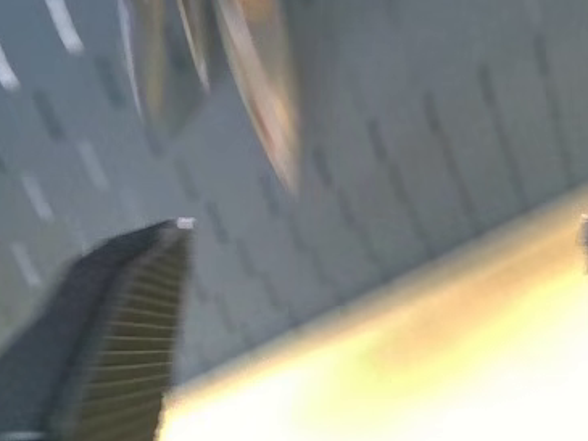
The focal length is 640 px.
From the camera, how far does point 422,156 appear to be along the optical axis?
0.255 meters

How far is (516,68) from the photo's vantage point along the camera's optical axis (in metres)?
0.235

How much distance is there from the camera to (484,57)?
0.229m

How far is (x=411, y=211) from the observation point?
27.4cm

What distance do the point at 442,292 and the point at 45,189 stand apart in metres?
0.173

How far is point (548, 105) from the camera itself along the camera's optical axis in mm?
249

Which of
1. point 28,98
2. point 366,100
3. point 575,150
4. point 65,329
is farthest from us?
point 575,150

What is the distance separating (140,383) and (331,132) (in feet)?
0.558

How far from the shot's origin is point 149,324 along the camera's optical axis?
3.30 inches

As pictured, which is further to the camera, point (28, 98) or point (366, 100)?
point (366, 100)

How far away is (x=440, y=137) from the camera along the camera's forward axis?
0.250 meters

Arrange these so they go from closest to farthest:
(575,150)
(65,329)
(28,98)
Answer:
(65,329) < (28,98) < (575,150)

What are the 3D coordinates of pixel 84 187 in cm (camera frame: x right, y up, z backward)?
(-7.4, 1.2, -23.0)

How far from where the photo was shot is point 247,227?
0.262 metres

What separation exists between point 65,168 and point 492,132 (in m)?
0.163

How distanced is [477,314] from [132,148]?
6.31 inches

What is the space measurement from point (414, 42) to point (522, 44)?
44 mm

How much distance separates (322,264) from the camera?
0.933ft

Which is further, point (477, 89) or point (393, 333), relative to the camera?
point (393, 333)

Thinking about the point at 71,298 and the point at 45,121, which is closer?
the point at 71,298

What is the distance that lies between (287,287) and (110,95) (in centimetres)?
12.2

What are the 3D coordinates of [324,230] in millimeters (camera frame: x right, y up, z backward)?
(13, -4, -272)

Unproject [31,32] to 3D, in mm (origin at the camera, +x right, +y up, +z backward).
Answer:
(-76, 55, -186)
